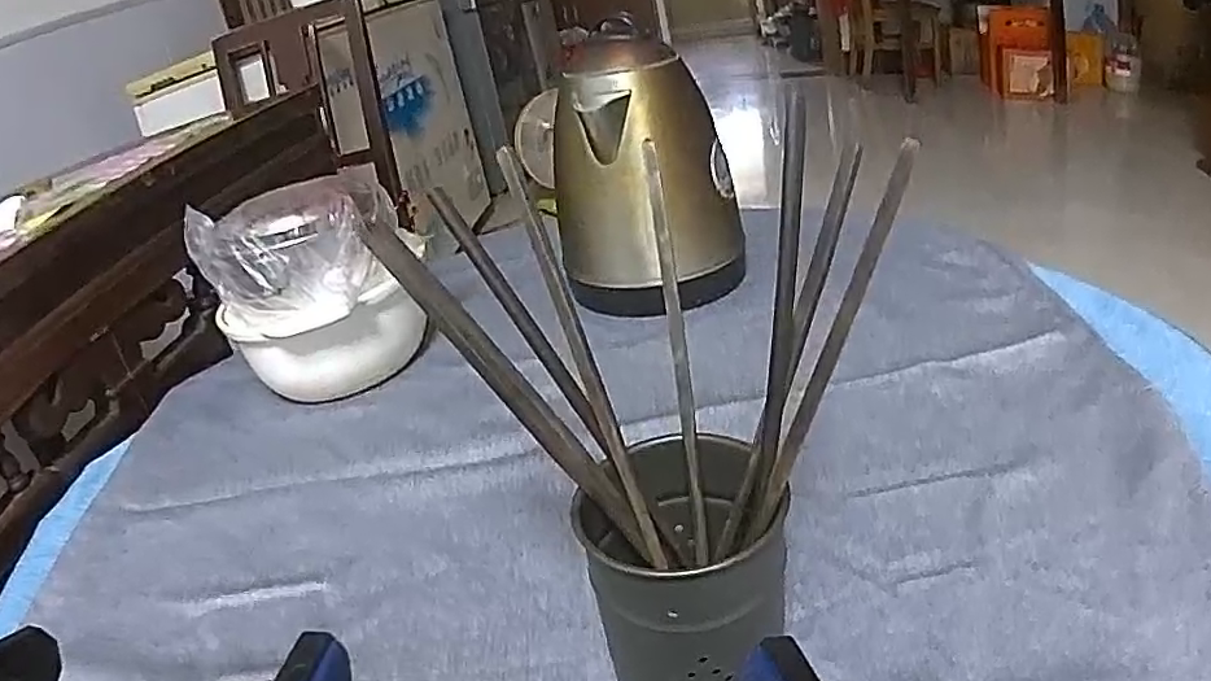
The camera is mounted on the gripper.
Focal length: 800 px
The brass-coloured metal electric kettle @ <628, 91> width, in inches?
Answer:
~5.8 in.
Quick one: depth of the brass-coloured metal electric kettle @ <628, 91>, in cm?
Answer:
~58.5 cm.
